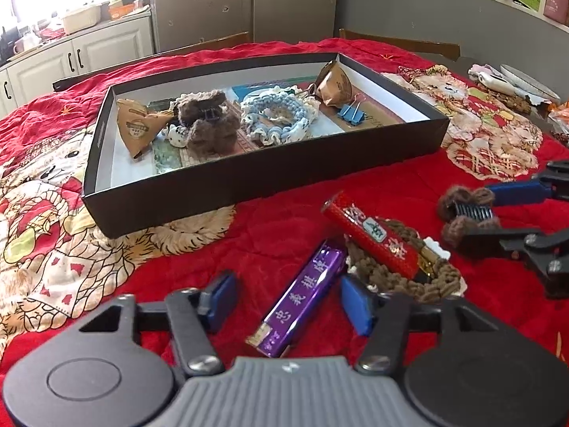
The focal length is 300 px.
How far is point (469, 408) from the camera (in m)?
0.040
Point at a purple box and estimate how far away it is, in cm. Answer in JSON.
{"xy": [301, 298], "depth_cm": 14.9}
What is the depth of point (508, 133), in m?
0.336
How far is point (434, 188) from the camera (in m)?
0.233
